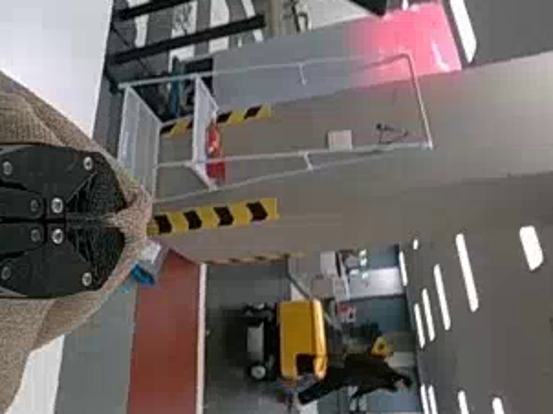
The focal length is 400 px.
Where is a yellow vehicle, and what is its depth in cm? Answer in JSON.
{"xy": [284, 325], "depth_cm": 389.9}
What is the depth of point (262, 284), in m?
4.92
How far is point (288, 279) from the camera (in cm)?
653.3
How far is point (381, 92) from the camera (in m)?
2.21
